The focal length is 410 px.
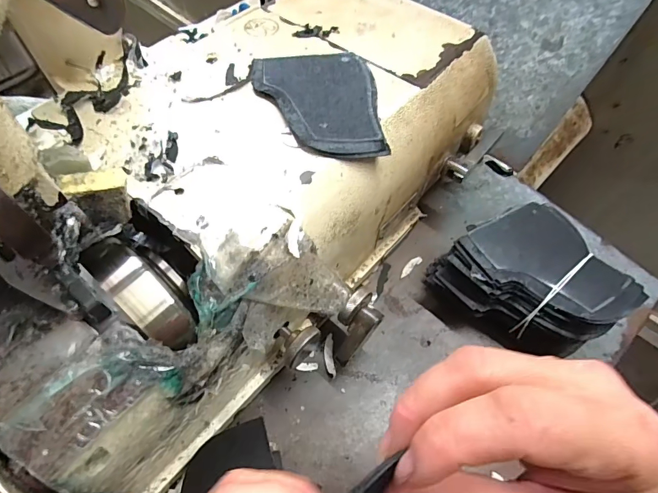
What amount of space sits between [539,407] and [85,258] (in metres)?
0.25

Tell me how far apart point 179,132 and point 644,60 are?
1.676 ft

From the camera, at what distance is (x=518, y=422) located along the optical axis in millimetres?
120

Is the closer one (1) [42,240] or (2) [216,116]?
(1) [42,240]

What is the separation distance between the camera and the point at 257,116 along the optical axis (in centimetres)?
30.6

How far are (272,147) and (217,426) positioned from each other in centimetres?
21.2

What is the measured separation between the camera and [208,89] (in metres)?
0.32

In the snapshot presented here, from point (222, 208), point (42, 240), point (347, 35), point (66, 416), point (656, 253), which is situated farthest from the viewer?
point (656, 253)

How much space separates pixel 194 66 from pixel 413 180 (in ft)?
0.68

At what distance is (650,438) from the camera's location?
5.00 inches

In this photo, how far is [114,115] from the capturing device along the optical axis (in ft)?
0.99

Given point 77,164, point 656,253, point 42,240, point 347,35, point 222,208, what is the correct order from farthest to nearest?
point 656,253
point 347,35
point 222,208
point 77,164
point 42,240

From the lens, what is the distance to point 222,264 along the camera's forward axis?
0.24 metres

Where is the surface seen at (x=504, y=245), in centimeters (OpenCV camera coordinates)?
(14.5, -0.1, 34.6)

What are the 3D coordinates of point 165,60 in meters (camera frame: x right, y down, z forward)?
(-0.137, -0.156, 0.337)

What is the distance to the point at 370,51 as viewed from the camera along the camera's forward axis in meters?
0.36

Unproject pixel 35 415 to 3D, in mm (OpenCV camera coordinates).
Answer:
(-144, 83, 195)

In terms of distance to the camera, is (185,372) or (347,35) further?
(347,35)

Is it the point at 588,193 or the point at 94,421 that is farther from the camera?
the point at 588,193

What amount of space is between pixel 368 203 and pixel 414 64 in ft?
0.43

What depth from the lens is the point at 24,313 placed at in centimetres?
21.5

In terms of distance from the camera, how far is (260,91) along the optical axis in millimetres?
317

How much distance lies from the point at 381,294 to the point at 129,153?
24.5 cm
